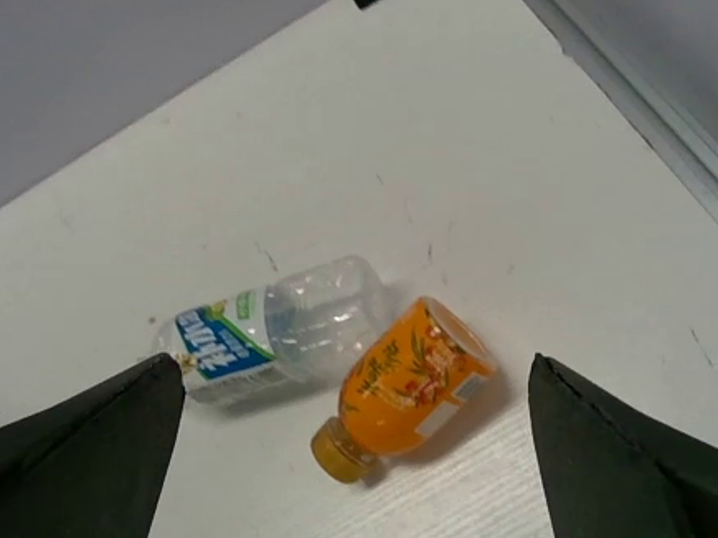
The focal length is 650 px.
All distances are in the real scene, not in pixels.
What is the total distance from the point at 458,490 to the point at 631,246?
0.622 ft

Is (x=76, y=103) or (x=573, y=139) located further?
(x=76, y=103)

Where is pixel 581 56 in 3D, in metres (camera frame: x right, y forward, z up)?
(0.168, 0.488, 0.160)

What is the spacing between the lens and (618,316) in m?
0.393

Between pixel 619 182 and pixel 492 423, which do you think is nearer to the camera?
pixel 492 423

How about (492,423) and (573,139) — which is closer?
(492,423)

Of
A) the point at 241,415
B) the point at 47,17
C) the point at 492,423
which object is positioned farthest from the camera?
the point at 47,17

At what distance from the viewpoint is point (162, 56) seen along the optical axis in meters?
0.597

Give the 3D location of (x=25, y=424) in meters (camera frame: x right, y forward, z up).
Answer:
(-0.053, 0.102, -0.025)

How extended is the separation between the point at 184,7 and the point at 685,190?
432 mm

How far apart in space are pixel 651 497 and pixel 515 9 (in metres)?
0.514

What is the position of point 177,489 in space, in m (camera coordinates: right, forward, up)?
(-0.128, 0.454, -0.156)

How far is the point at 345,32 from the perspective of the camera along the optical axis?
1.920 feet

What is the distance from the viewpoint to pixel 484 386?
40.5 cm

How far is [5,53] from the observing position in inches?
21.44

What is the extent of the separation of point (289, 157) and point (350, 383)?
23.7 centimetres

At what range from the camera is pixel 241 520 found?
427mm

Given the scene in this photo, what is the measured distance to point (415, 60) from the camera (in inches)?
21.36

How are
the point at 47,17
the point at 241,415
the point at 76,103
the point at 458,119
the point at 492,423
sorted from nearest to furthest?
the point at 492,423
the point at 241,415
the point at 458,119
the point at 47,17
the point at 76,103

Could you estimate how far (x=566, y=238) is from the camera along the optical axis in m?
0.427

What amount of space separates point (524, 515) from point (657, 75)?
1.065 ft

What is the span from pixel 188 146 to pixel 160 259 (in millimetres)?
114

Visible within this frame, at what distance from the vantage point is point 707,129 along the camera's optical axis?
1.451ft
